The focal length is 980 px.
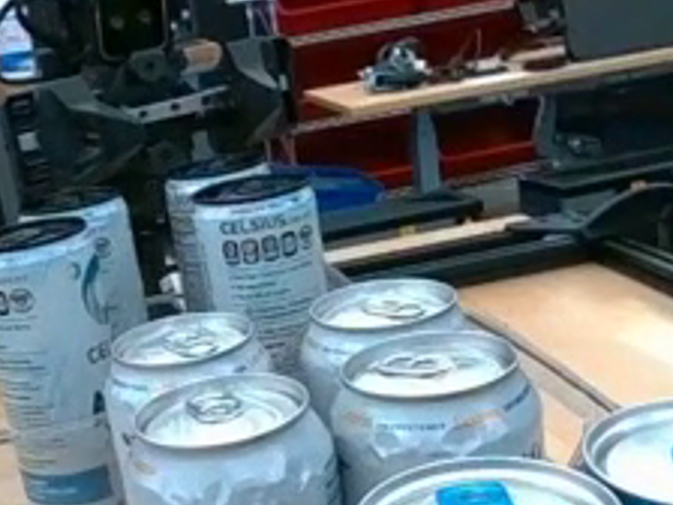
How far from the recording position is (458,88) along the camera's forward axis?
9.946 ft

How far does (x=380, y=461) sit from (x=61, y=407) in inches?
7.34

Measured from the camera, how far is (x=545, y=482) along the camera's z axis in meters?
0.21

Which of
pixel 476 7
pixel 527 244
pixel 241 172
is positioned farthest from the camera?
pixel 476 7

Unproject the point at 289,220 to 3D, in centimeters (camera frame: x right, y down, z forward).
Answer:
(-2.2, -1.3, 44.0)

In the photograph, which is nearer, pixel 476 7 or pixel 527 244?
pixel 527 244

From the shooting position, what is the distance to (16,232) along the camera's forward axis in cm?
43.8

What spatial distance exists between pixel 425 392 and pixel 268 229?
16.0cm

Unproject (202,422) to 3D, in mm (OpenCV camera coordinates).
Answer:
(-40, 51, 285)

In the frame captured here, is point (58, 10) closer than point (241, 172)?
No

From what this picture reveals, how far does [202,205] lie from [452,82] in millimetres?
2716

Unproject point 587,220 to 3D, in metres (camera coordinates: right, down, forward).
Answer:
(0.197, -0.022, 0.834)

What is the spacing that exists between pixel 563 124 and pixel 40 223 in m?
3.11

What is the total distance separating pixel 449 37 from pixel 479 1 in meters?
0.15

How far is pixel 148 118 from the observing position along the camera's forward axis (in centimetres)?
52.1

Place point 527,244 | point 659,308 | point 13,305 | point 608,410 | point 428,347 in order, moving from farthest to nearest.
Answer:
point 527,244, point 659,308, point 608,410, point 13,305, point 428,347

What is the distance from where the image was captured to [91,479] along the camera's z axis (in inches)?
16.81

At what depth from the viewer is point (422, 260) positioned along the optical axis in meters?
0.85

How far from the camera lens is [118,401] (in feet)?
1.10

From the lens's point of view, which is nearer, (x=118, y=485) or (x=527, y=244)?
(x=118, y=485)

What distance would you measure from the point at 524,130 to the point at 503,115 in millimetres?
99

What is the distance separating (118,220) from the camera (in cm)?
44.9

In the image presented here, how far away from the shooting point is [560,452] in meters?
0.51
